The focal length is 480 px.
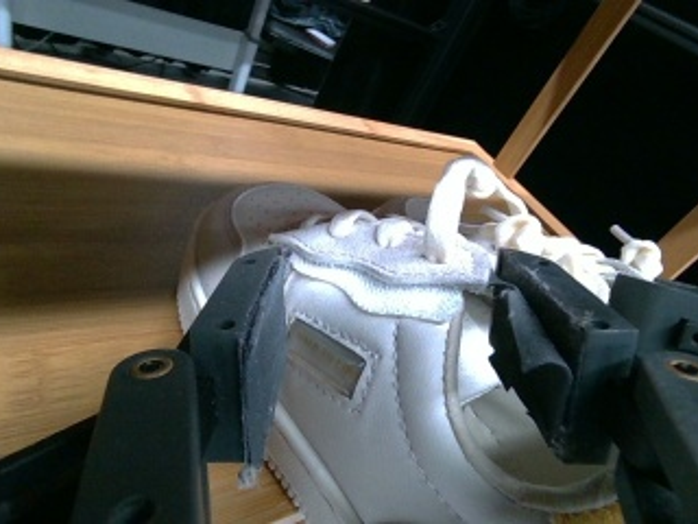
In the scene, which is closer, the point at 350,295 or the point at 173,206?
the point at 350,295

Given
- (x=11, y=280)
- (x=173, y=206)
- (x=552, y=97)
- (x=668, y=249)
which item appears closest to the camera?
(x=11, y=280)

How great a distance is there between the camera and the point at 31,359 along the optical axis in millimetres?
122

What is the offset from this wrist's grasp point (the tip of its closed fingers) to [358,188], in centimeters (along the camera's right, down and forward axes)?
(-0.5, -4.9, 15.6)

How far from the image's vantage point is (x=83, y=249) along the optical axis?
155 mm

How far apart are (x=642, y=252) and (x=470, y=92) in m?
1.328

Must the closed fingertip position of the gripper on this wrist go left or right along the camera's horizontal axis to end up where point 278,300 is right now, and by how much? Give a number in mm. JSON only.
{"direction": "left", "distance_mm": 24}

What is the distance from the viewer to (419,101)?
1.403 m

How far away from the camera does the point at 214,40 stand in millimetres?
1655

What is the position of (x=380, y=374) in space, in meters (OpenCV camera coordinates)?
(0.007, 0.025, 0.106)

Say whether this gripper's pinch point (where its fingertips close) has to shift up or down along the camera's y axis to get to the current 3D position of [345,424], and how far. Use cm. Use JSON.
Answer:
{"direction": "down", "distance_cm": 3.0}

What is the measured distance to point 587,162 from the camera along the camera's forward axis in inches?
42.80

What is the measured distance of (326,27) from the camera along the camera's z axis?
184.7cm

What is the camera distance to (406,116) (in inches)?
56.55

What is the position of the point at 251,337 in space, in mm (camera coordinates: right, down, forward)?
(-16, 12, 77)

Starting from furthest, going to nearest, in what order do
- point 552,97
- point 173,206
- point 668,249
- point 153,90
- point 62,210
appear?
point 552,97 → point 668,249 → point 153,90 → point 173,206 → point 62,210

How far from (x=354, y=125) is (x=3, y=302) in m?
0.240

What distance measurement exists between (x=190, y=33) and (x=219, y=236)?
68.53 inches

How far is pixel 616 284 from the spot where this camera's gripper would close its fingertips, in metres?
0.074

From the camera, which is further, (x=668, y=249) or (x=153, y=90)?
(x=668, y=249)

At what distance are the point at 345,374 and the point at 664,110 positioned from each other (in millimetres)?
1134

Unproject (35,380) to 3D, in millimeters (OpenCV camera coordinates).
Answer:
(-79, 30, 119)

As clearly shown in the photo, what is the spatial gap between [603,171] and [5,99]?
1137 millimetres

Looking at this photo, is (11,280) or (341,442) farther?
(11,280)

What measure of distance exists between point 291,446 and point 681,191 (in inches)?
43.95

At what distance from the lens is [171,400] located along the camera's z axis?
2.42 inches

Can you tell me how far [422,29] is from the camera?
4.319 feet
